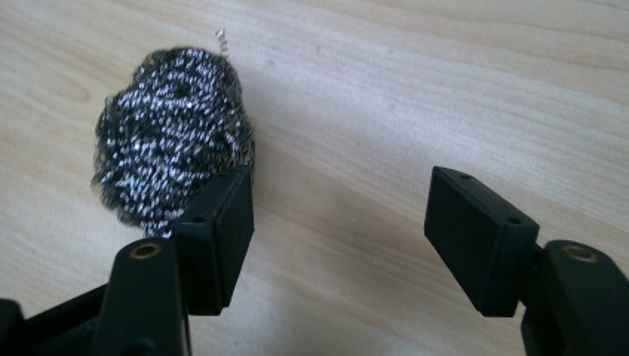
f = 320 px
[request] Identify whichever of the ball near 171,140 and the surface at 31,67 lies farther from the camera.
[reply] surface at 31,67
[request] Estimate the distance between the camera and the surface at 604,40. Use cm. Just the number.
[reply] 14.4
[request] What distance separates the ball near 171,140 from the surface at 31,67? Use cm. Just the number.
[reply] 11.3
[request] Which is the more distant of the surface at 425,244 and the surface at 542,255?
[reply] surface at 425,244
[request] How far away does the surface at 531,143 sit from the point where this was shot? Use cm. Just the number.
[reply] 14.0
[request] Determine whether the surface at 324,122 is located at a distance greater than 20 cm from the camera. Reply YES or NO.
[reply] NO
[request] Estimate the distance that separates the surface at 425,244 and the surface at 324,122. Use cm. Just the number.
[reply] 6.8
